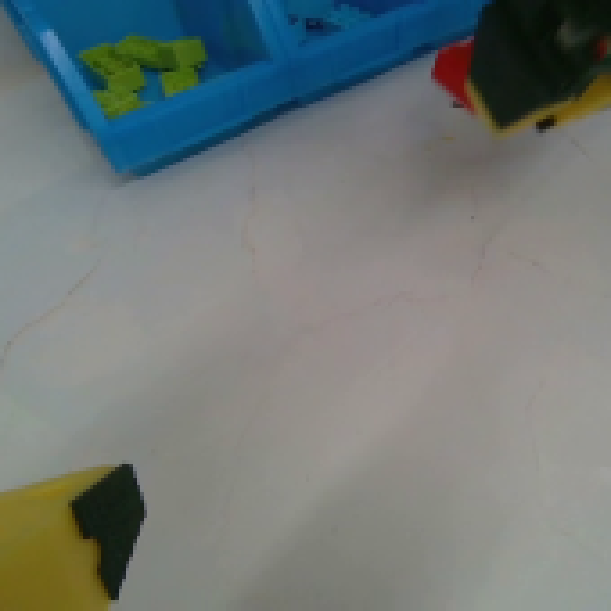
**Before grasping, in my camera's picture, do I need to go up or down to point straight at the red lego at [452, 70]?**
up

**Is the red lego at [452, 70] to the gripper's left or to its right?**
right

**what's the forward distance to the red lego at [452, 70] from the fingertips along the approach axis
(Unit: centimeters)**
26.1

